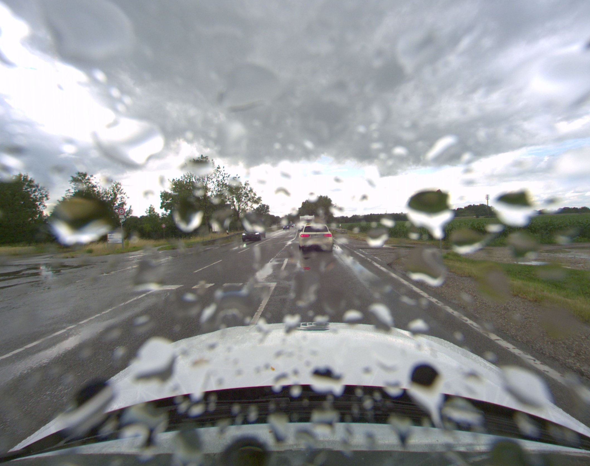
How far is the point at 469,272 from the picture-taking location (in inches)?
311

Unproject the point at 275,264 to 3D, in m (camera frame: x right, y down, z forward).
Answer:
(-0.68, 1.11, 9.91)

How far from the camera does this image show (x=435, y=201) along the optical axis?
1144cm

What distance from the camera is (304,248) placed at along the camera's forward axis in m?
13.9

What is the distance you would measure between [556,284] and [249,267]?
9054 millimetres

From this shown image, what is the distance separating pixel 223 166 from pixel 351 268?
34.7m

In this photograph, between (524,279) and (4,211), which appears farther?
(4,211)

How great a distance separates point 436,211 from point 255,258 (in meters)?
7.94

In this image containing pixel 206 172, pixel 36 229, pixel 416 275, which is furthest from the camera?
pixel 36 229

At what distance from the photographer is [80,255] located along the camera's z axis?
2093 cm

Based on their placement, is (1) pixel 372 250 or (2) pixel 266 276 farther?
(1) pixel 372 250

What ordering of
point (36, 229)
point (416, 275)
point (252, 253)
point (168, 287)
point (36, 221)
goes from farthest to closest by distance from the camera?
point (36, 229) → point (36, 221) → point (252, 253) → point (416, 275) → point (168, 287)

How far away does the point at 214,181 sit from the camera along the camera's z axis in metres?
39.8

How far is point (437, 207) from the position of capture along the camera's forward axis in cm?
1149

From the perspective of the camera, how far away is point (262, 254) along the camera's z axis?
13.4 meters

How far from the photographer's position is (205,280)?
755cm

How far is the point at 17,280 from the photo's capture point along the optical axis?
9.75m

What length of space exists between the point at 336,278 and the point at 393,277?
147 centimetres

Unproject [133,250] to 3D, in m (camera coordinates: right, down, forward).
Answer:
(-13.38, 1.41, 22.95)

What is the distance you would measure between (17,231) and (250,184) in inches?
1615

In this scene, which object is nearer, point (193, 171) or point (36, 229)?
point (193, 171)

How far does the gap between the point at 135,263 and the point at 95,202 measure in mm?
43430

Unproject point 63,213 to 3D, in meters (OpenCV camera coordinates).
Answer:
(-32.32, -2.76, 38.75)
